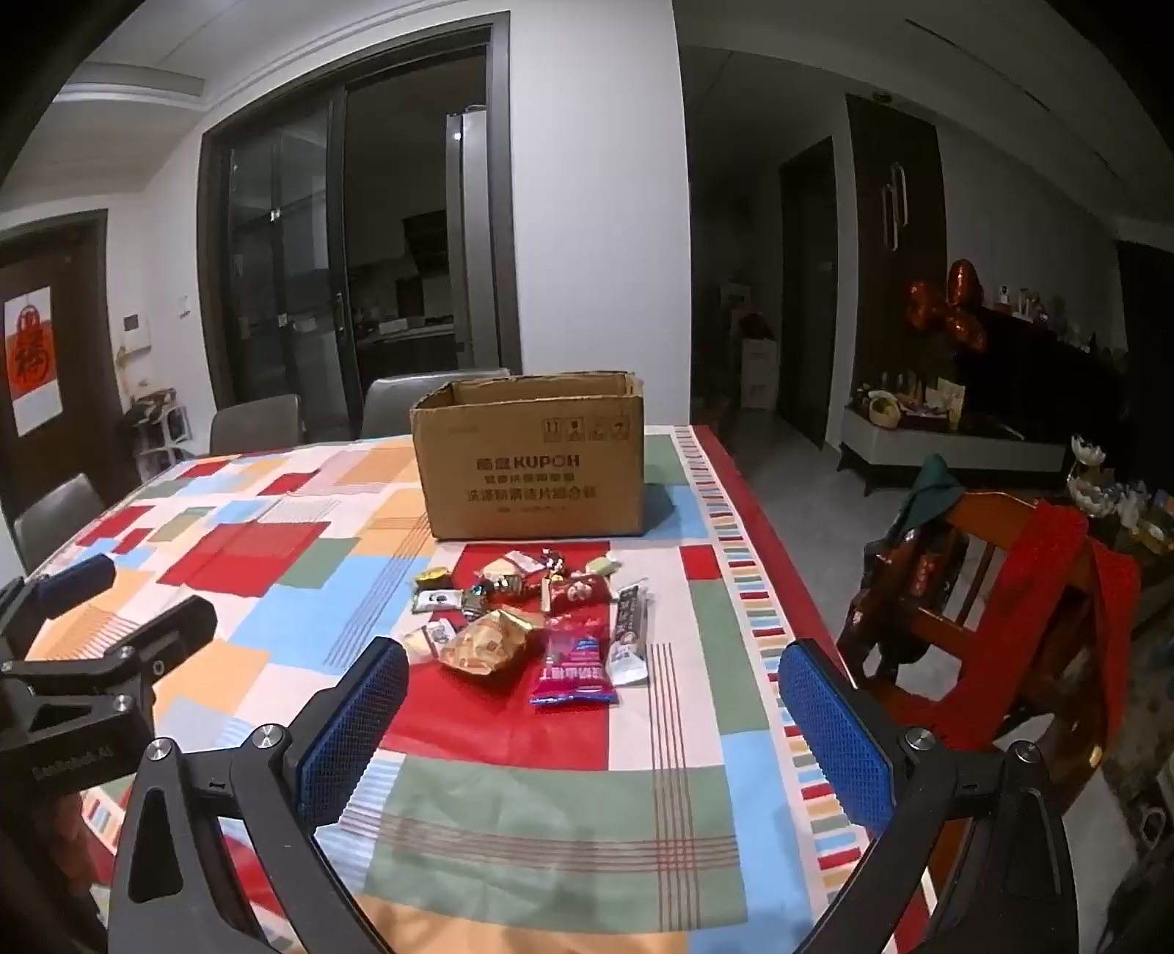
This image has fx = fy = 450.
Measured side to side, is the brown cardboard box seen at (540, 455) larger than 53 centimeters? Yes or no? no
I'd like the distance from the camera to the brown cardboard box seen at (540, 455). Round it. around 0.43 meters
